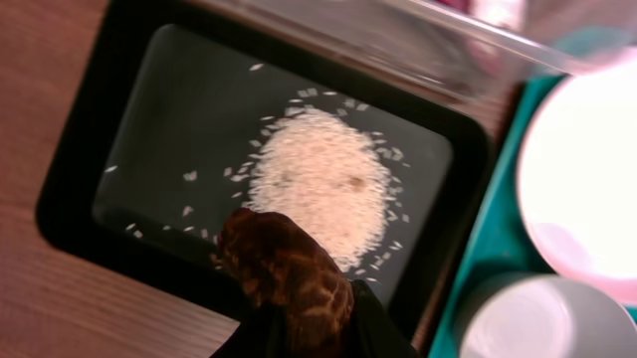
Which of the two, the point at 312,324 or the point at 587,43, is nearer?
the point at 312,324

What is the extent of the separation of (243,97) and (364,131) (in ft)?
0.315

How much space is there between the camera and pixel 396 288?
0.841ft

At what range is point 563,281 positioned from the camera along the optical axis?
0.226 metres

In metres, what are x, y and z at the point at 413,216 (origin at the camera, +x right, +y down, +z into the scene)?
(0.073, 0.028, 0.253)

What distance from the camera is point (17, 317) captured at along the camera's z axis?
0.261m

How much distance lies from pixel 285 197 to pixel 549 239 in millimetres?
209

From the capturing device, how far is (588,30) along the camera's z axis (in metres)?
0.240

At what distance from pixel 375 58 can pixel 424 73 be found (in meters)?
0.038

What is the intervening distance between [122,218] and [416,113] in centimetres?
24.2

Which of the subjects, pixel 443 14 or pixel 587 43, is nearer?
pixel 443 14

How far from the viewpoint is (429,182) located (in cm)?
25.1

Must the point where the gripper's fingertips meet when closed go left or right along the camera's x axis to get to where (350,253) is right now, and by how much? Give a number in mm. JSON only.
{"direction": "right", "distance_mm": 25}

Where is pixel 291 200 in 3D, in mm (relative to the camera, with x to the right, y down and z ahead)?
(-22, 15, 247)

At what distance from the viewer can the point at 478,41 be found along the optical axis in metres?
0.155

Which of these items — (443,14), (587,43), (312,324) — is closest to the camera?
(312,324)

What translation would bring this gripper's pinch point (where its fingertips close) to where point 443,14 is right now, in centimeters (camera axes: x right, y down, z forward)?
(5.7, -10.9, 5.0)

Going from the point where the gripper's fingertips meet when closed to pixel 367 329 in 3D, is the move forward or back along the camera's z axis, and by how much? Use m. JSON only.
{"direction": "back", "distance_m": 0.031}

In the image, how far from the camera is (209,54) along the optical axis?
0.244 metres

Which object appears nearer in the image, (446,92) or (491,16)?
(491,16)

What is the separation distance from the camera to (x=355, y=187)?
0.248 m

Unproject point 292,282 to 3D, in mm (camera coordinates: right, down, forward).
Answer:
(-7, 25, 77)

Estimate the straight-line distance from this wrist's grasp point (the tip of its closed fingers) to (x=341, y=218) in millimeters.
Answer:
154

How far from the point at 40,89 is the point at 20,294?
0.165 metres

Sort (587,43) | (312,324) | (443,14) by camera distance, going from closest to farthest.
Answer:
(312,324)
(443,14)
(587,43)

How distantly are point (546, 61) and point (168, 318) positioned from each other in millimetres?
305

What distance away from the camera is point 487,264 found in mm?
255
